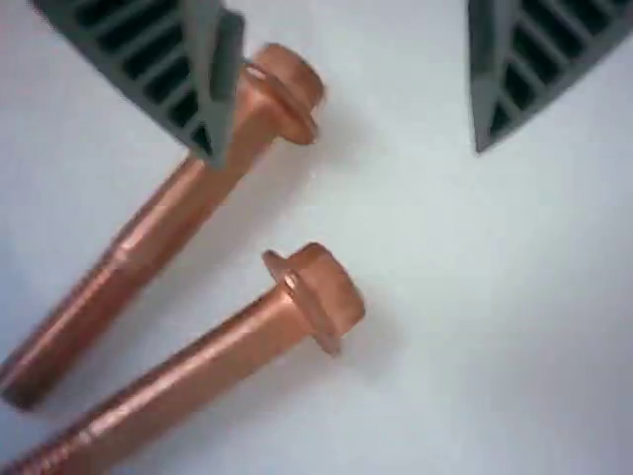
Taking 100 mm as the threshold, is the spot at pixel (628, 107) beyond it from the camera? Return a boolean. True
